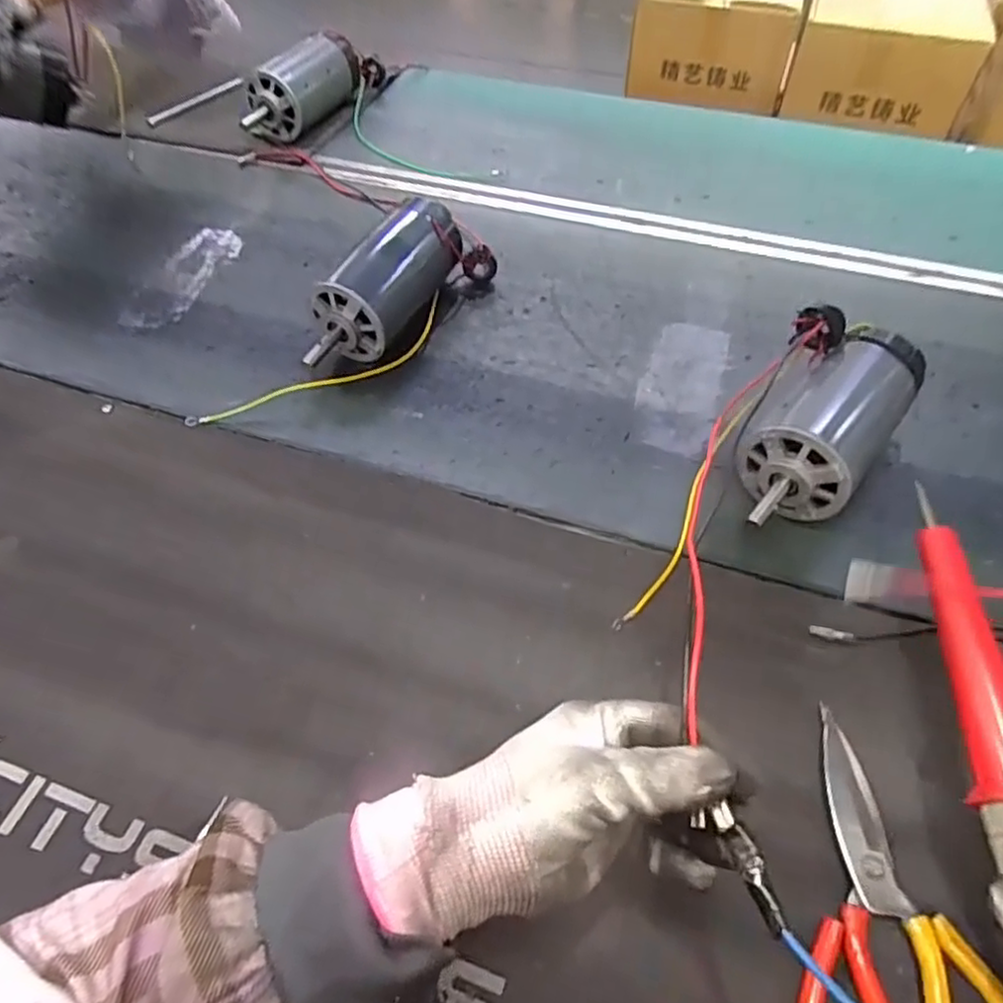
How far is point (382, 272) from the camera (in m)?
0.576
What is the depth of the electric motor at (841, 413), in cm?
49.8
